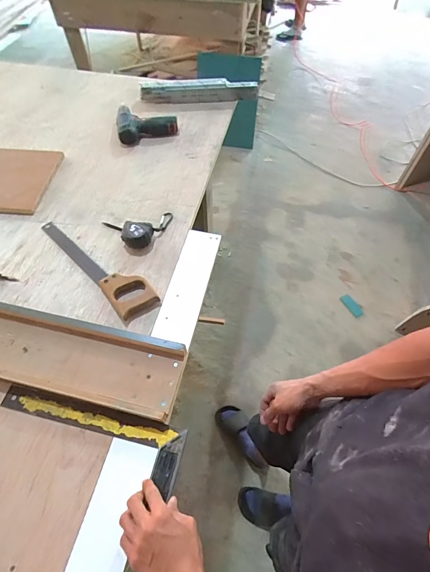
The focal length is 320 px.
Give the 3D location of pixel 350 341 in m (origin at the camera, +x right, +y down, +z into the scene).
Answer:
(0.628, 0.258, 1.485)

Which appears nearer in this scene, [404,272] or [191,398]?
[191,398]

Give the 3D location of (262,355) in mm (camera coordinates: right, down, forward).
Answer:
(221, 320, 1481)

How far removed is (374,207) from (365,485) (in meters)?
1.883

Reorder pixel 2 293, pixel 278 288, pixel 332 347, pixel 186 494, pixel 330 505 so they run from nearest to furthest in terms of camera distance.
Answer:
1. pixel 330 505
2. pixel 2 293
3. pixel 186 494
4. pixel 332 347
5. pixel 278 288

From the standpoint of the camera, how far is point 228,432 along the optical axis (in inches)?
50.58

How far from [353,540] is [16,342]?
2.093ft

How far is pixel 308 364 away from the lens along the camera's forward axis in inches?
57.48

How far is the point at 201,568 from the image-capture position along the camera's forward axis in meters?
0.412

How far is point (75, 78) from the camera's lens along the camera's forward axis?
1197mm

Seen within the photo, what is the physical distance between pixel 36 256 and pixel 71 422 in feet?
1.339

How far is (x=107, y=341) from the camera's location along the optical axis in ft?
2.109

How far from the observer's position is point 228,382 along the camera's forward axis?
1.432 meters

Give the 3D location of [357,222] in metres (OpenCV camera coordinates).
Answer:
(0.811, -0.361, 1.822)

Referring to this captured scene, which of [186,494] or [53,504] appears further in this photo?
[186,494]

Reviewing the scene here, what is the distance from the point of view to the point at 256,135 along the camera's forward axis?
2303mm

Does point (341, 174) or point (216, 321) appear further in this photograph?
point (341, 174)

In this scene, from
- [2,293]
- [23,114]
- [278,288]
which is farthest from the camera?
[278,288]

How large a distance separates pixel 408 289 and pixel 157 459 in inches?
60.10

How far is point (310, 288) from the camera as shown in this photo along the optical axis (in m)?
1.657

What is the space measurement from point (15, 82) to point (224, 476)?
5.440 ft

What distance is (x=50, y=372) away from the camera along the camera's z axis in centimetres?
60.7

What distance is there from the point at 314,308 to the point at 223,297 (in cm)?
45.5
